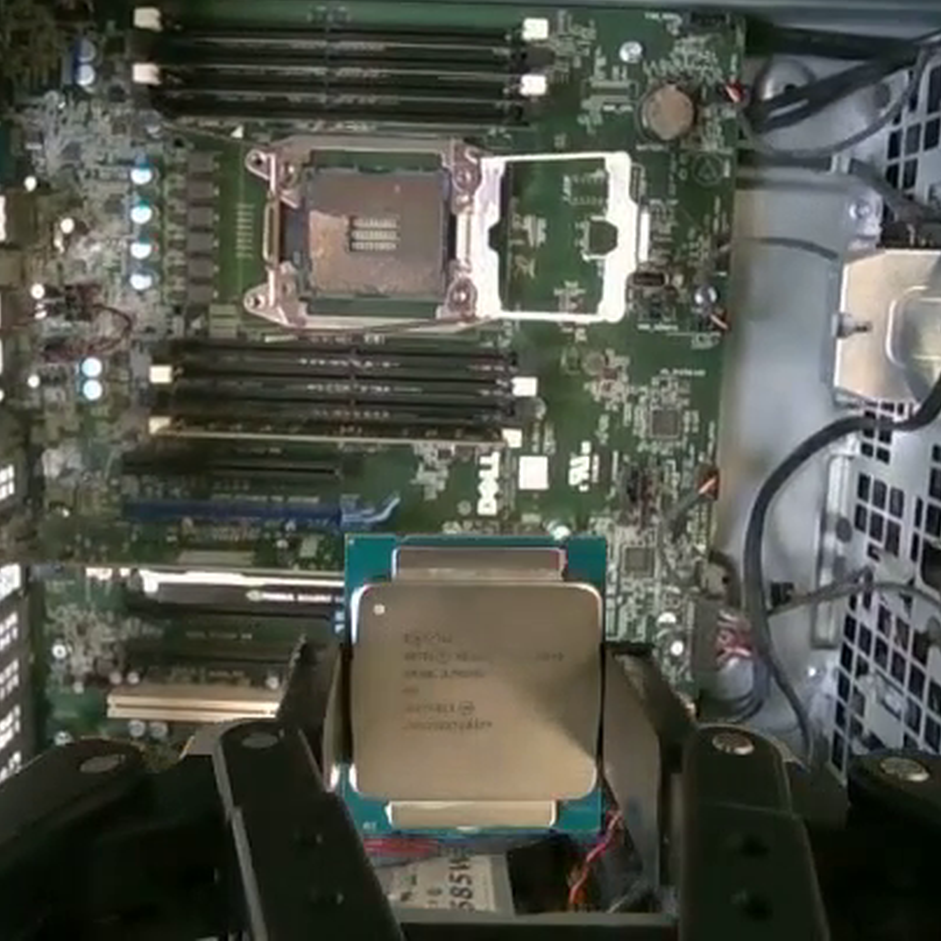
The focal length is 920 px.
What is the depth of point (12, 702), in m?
0.378
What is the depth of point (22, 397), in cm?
37.5
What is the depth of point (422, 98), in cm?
36.3
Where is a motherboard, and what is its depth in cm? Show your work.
Position in the image: (378, 264)
Edges: (9, 364), (717, 380)
Apparent span = √((717 − 9)² + (380 − 364)²) = 708 px
Physical span ≈ 28.8 cm
Depth = focal length × physical span ÷ apparent span = 920 × 28.8 ÷ 708 = 37.4 cm
